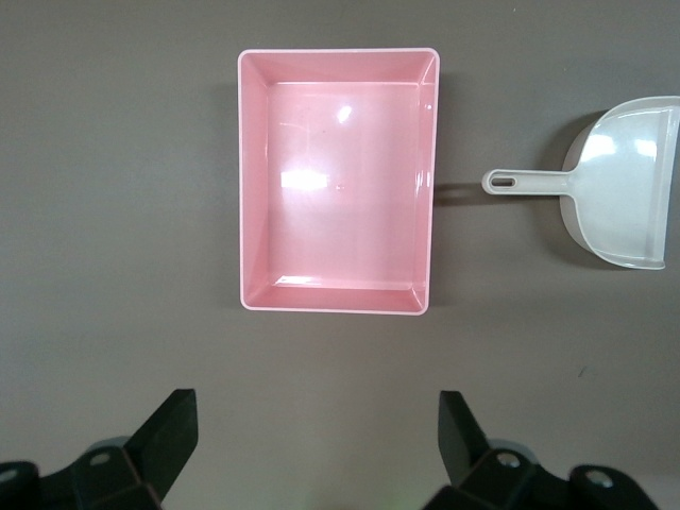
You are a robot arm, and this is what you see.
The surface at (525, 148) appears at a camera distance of five hundred ninety millimetres.
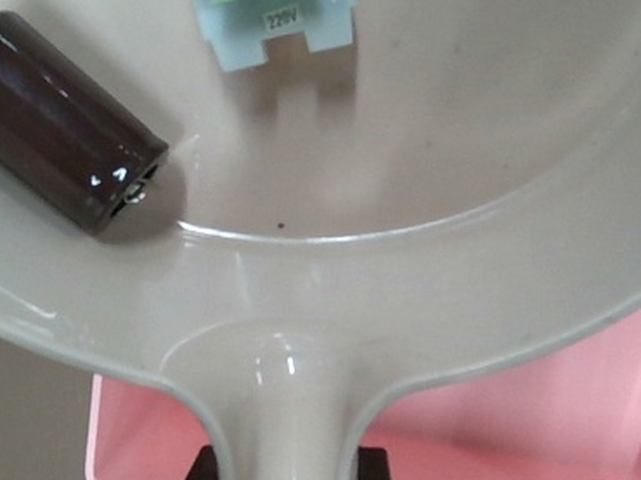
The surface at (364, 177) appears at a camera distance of one hundred seventy-six millimetres.
